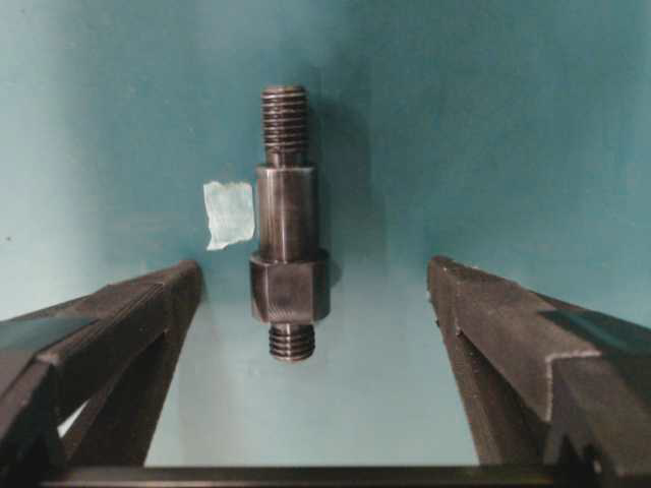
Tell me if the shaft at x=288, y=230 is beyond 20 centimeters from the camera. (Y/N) N
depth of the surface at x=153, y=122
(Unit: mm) 162 millimeters
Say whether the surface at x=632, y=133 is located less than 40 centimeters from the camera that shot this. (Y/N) Y
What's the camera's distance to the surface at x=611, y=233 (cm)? 17.7 centimeters
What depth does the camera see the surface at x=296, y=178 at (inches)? 6.1 inches
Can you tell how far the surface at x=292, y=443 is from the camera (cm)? 19.2 centimeters
